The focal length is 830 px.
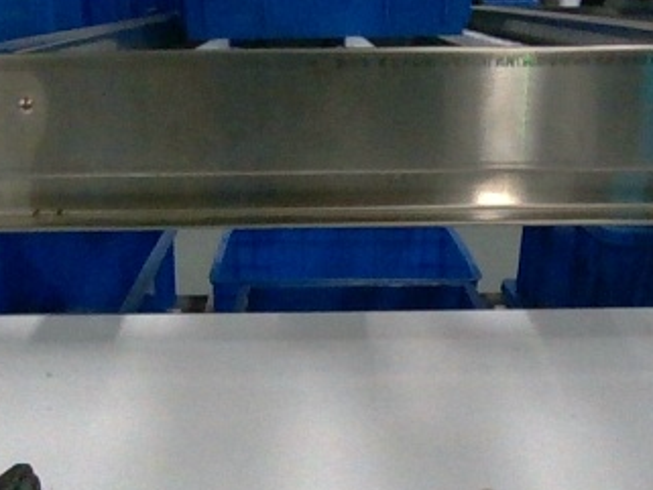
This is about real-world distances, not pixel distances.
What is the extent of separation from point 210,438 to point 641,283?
0.555m

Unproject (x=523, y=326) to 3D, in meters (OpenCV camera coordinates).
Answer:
(0.129, 0.054, 0.540)

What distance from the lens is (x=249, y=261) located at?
153.9cm

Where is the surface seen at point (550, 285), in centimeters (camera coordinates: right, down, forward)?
(26.9, 5.0, 99.4)

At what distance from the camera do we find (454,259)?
1.449 m

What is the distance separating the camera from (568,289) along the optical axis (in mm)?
928

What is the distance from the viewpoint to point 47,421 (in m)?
0.446

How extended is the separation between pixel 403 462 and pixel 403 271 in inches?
45.37

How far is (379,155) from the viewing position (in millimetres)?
470

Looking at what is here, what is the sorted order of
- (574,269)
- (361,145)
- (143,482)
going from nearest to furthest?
(143,482) → (361,145) → (574,269)

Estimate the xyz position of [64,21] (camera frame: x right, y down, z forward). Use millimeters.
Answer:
(-248, -211, 797)

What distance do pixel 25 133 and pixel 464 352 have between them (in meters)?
0.287

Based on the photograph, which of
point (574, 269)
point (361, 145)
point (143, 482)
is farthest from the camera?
point (574, 269)

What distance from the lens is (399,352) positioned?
51.1 cm

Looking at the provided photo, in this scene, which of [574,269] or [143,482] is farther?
[574,269]

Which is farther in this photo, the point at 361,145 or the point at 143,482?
the point at 361,145

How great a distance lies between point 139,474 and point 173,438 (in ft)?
0.108

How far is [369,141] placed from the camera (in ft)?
1.531

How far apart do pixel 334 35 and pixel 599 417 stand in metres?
0.612

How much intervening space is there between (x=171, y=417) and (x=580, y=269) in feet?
1.887

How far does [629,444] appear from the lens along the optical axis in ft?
1.415

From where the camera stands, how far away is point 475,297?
3.886 ft

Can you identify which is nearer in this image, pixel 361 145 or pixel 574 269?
pixel 361 145
